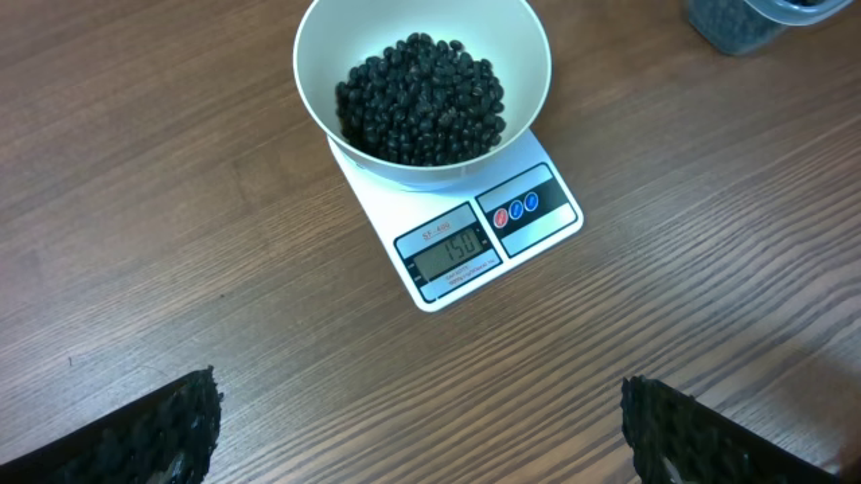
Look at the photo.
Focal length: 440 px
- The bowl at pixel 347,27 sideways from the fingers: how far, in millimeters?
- Left 62 millimeters
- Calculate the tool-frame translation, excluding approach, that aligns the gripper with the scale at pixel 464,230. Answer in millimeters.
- Right 25 millimeters, down 67 millimeters
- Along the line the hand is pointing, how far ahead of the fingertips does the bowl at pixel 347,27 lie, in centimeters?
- 28.5 centimeters
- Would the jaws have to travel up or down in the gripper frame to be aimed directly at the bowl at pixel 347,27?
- Up
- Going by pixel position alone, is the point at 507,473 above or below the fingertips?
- Below
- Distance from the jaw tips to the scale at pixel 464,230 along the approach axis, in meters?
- 0.235 meters
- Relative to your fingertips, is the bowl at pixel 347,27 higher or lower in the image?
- Higher
